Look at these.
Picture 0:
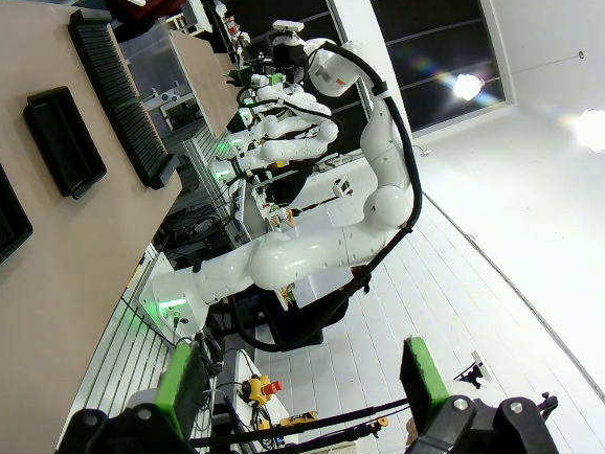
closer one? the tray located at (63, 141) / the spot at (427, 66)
The tray located at (63, 141), it seems.
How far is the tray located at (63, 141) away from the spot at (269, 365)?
Approximately 2.63 metres.
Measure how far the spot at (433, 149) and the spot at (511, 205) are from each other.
approx 1.74 metres
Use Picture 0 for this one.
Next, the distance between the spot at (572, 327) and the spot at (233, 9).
About 4.97 metres, straight-line.
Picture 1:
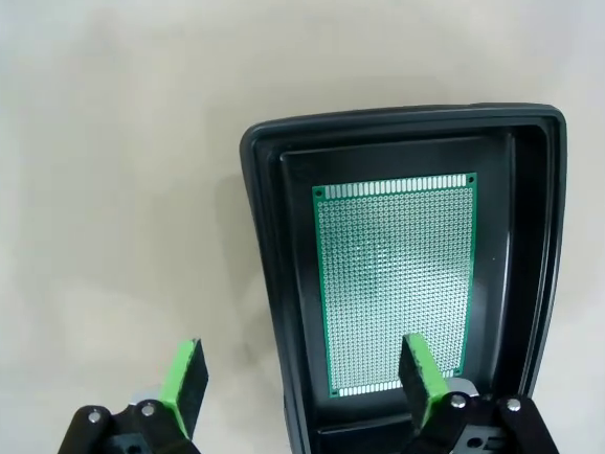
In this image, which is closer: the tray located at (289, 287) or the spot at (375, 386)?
The tray located at (289, 287) is closer.
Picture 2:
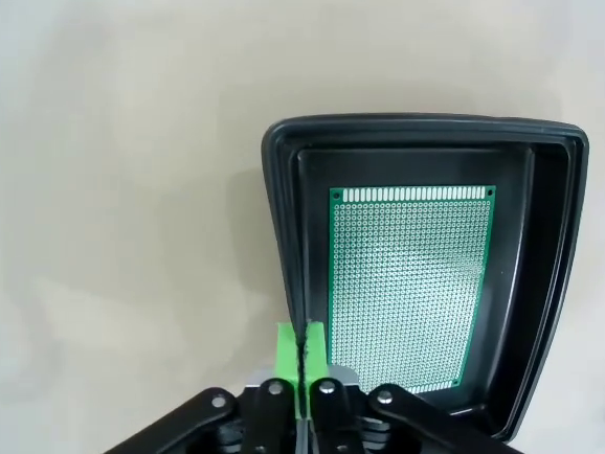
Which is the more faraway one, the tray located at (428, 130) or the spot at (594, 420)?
The spot at (594, 420) lies farther out.
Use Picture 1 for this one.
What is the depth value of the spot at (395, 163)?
I'd estimate 0.17 metres.
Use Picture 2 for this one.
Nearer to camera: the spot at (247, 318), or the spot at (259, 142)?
Going with the spot at (259, 142).
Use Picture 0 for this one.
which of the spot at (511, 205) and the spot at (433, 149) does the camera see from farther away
It's the spot at (433, 149).
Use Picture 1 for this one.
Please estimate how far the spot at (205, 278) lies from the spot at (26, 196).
Looks like 0.11 metres.
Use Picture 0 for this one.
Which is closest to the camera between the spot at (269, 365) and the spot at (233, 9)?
The spot at (269, 365), it seems.
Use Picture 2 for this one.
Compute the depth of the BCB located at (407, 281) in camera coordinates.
Roughly 0.17 metres.
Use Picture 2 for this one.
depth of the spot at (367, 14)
0.14 metres or so.
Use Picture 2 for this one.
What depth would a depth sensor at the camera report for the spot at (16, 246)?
Estimated at 0.15 metres.
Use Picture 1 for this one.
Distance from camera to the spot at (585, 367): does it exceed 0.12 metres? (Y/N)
Y
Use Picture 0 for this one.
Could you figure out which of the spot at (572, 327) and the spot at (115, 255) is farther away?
The spot at (572, 327) lies farther out.
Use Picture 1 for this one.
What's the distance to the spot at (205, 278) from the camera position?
It's 0.18 metres away.
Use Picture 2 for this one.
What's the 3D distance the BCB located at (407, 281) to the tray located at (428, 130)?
Approximately 0.08 metres.
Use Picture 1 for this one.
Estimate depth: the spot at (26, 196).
About 0.16 metres.
